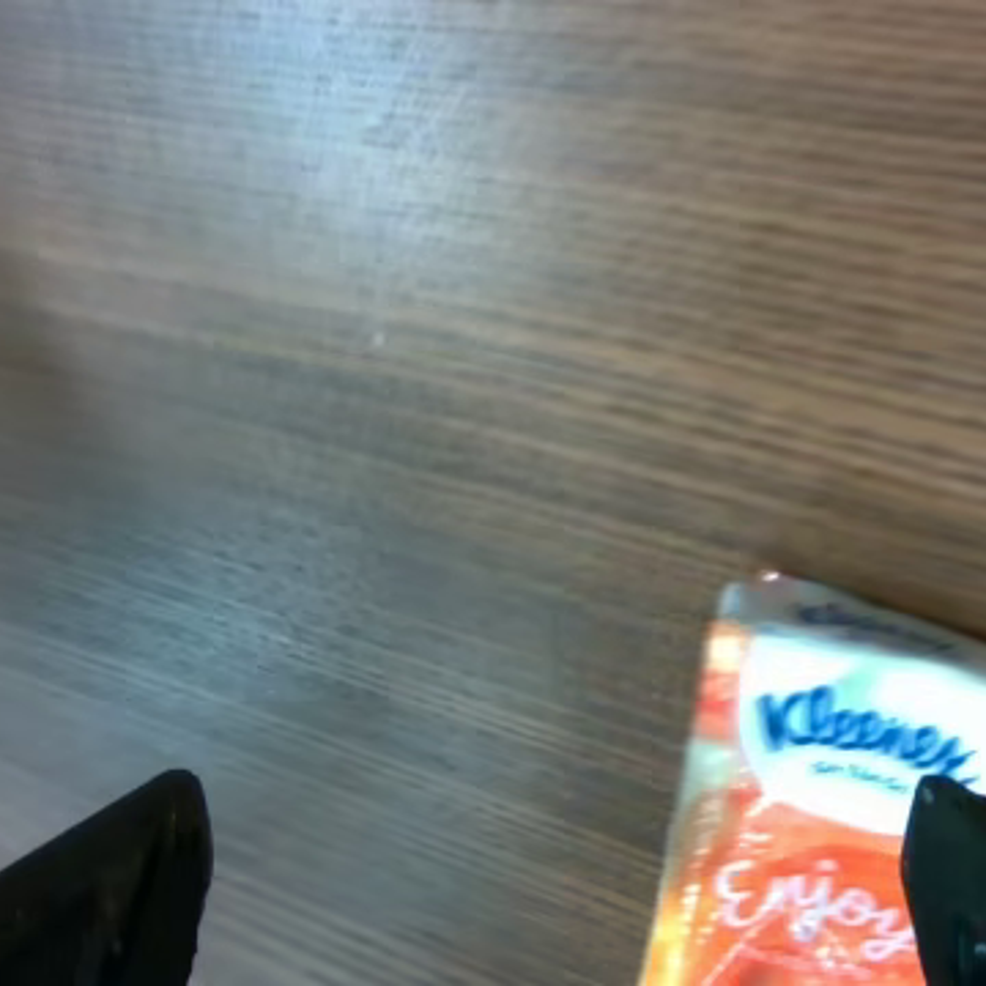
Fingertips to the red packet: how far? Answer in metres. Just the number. 0.050
